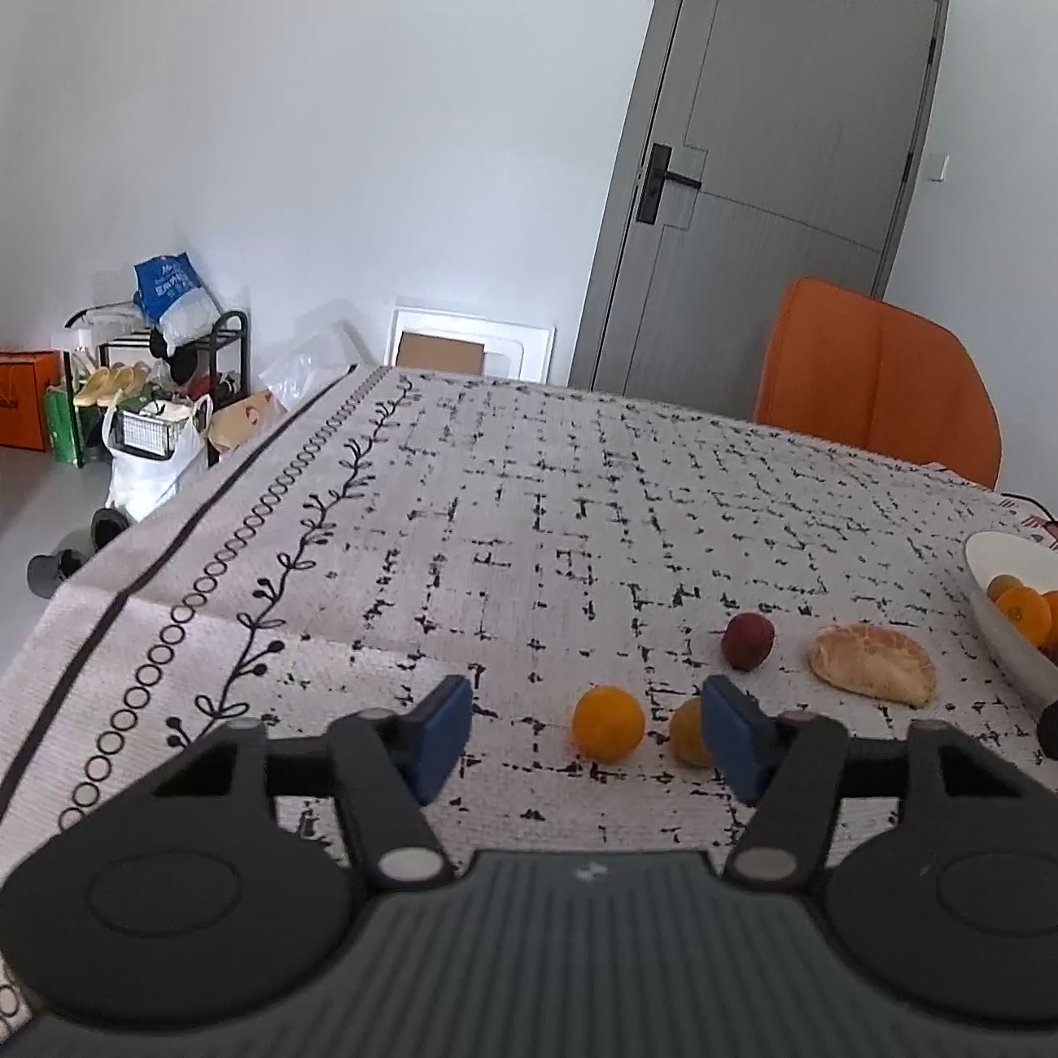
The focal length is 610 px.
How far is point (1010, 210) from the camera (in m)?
1.045
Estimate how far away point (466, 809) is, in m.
0.166
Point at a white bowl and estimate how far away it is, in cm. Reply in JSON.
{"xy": [1009, 548], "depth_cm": 35.9}
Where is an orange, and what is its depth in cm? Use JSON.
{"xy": [606, 729], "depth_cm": 19.0}
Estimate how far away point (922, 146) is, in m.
1.361
